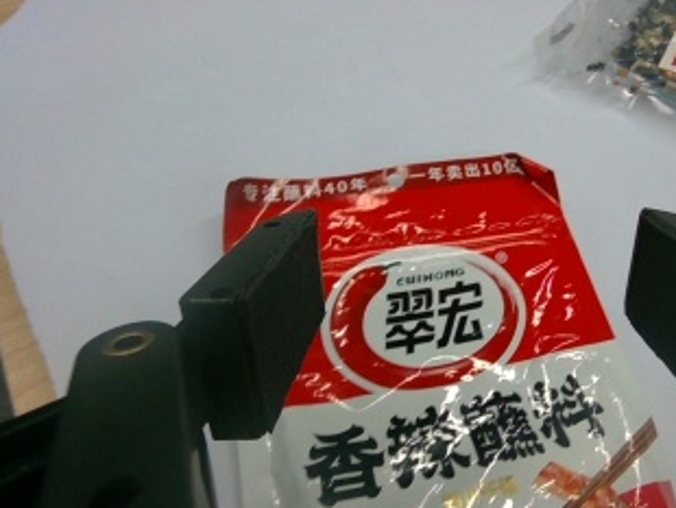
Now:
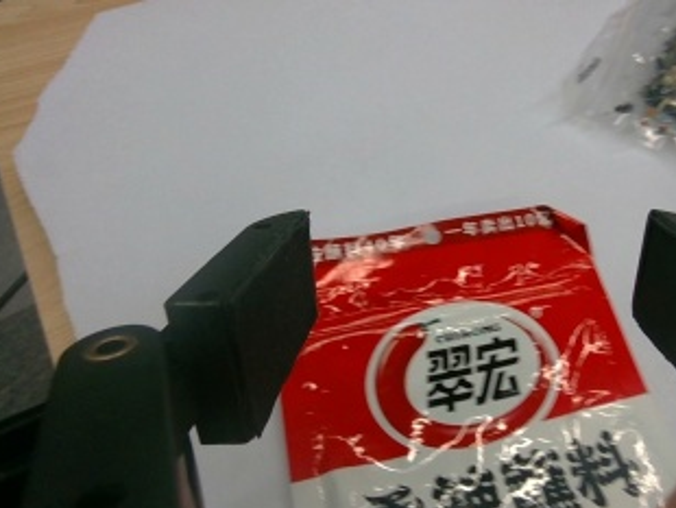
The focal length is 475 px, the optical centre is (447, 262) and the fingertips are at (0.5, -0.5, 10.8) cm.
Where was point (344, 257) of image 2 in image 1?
[302, 198]
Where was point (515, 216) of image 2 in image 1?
[483, 164]
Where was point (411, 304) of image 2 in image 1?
[370, 247]
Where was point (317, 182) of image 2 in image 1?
[281, 129]
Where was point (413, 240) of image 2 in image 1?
[375, 184]
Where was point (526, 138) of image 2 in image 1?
[497, 93]
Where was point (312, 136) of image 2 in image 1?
[277, 84]
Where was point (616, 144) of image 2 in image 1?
[588, 102]
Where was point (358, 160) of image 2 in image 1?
[323, 108]
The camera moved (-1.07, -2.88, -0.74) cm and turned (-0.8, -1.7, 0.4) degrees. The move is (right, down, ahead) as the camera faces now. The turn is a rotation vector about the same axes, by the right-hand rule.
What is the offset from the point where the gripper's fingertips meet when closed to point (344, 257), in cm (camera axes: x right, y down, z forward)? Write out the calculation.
Same point in image 1: (302, 198)
Lens distortion: small
Corrected for the turn = (302, 198) rotated by (0.8, 1.7, -0.4) degrees = (317, 193)
Shift in y = 193 - 257 = -64 px
Pixels from centre = 193 - 262 = -69 px
Depth = (focal length × move down - pixels from centre × move ahead) / shift = (475 × (-2.88) - (-69) × (-0.74)) / (-64) = (-1368 - 51.06) / (-64) = -1419.06 / (-64) = 22.2 cm
Right of the camera = (x - centre x) × depth / focal length = (344 - 447) × 22.2 / 475 = -4.8 cm
Down from the camera = (y - centre y) × depth / focal length = (257 - 262) × 22.2 / 475 = -0.2 cm
From the fingertips = (right, down, depth) - fingertips = (-4.8, -0.2, 22.2) - (0.5, -0.5, 10.8) = (-5.3, 0.3, 11.4) cm
Between the fingers? no
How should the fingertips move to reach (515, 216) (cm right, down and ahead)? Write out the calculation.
Same point in image 1: (483, 164)
Lens distortion: small
Corrected for the turn = (483, 164) rotated by (0.8, 1.7, -0.4) degrees = (497, 156)
Shift in y = 156 - 216 = -60 px
Pixels from centre = 156 - 262 = -106 px
Depth = (focal length × move down - pixels from centre × move ahead) / shift = (475 × (-2.88) - (-106) × (-0.74)) / (-60) = (-1368 - 78.44) / (-60) = -1446.44 / (-60) = 24.1 cm
Right of the camera = (x - centre x) × depth / focal length = (515 - 447) × 24.1 / 475 = 3.5 cm
Down from the camera = (y - centre y) × depth / focal length = (216 - 262) × 24.1 / 475 = -2.3 cm
From the fingertips = (right, down, depth) - fingertips = (3.5, -2.3, 24.1) - (0.5, -0.5, 10.8) = (3.0, -1.8, 13.3) cm
Between the fingers? no
